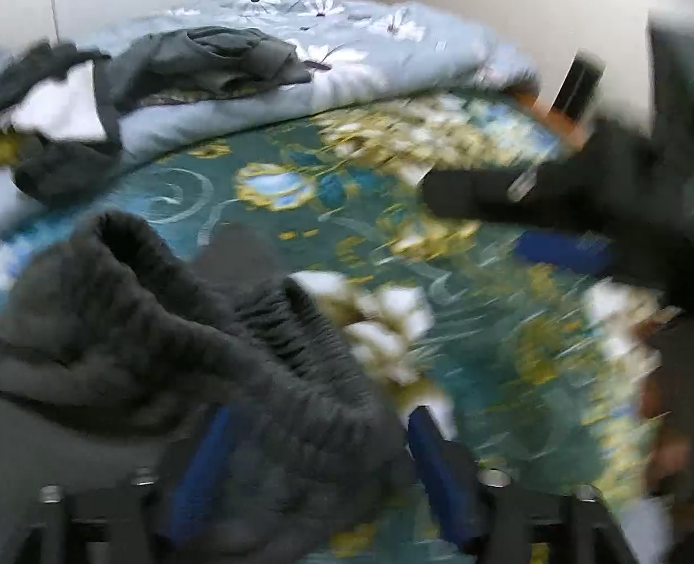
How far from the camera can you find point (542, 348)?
0.275 m

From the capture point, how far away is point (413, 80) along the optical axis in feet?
1.624

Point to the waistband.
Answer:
(286, 367)

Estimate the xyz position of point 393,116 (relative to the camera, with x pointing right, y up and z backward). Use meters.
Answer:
(0.074, 0.251, -0.470)

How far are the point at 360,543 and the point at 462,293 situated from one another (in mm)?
215

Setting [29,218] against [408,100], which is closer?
[29,218]

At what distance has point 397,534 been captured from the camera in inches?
6.73

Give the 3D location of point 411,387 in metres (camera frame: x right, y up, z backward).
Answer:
(0.047, -0.074, -0.231)

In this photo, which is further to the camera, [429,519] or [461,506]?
[429,519]

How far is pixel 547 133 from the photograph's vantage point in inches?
23.96

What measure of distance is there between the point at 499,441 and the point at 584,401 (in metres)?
0.115

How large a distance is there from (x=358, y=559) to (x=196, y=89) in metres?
0.486

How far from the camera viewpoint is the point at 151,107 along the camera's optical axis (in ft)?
1.046

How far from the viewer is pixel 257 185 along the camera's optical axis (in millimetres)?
328

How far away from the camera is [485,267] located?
315 mm

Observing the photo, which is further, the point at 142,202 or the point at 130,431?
the point at 142,202

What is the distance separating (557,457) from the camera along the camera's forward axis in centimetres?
21.6

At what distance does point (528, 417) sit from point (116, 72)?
564 mm
